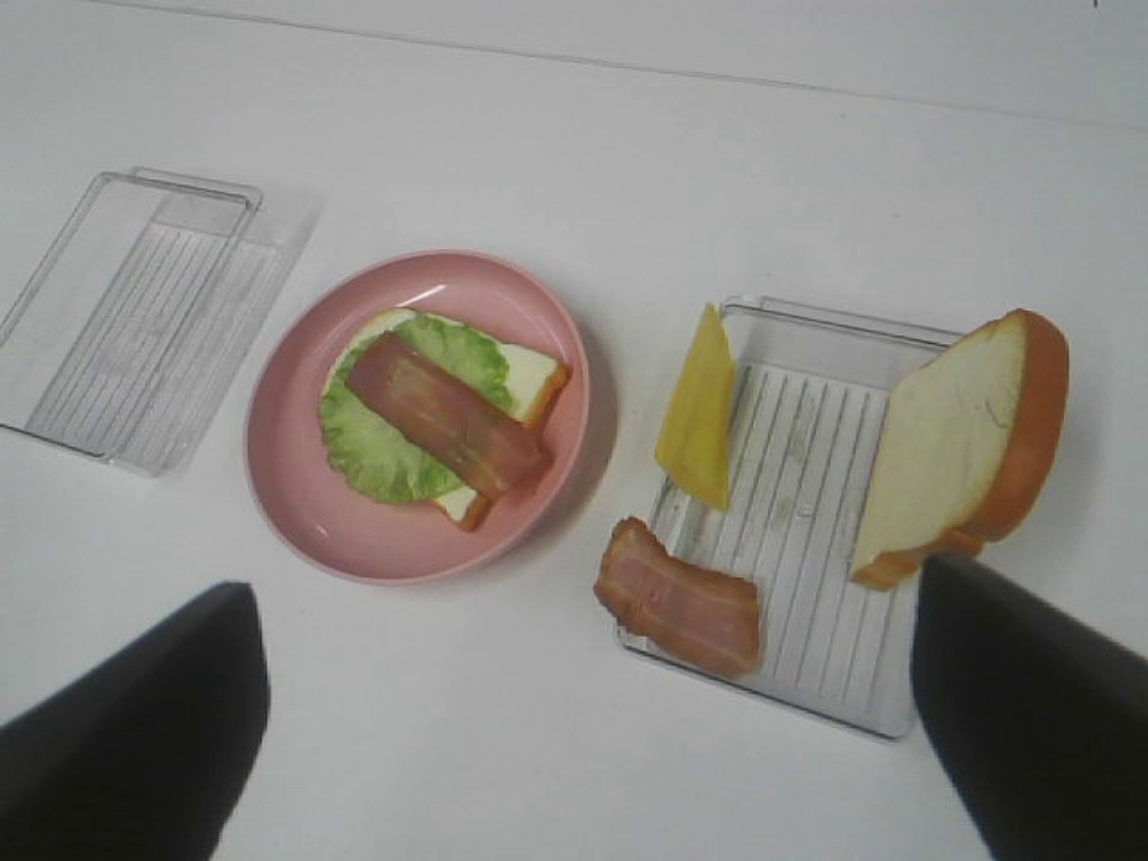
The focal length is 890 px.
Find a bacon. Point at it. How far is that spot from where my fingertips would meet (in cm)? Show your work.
Where the fingertips would meet: pixel (574, 629), depth ≈ 12.0 cm
Bacon: pixel (700, 610), depth ≈ 45.0 cm
Ahead = object depth - fingertip depth = 45.0 - 12.0 = 33.0 cm
Right of the fingertips ≈ 6.4 cm
Down from the fingertips ≈ 7.6 cm
Distance = √(ahead² + right² + down²) = √(33.0² + 6.4² + 7.6²) = 34.5 cm
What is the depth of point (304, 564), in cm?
51.7
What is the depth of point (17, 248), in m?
0.674
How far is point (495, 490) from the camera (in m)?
0.480
